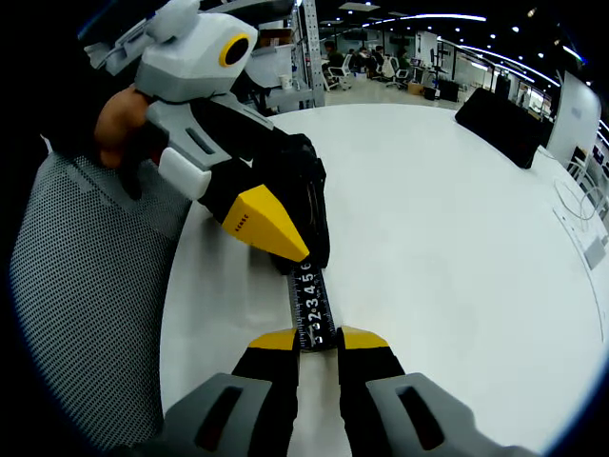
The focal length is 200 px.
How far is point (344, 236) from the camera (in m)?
0.173
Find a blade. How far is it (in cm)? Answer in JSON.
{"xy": [308, 296], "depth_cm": 12.7}
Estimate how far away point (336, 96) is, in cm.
293.7
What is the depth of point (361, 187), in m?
0.212
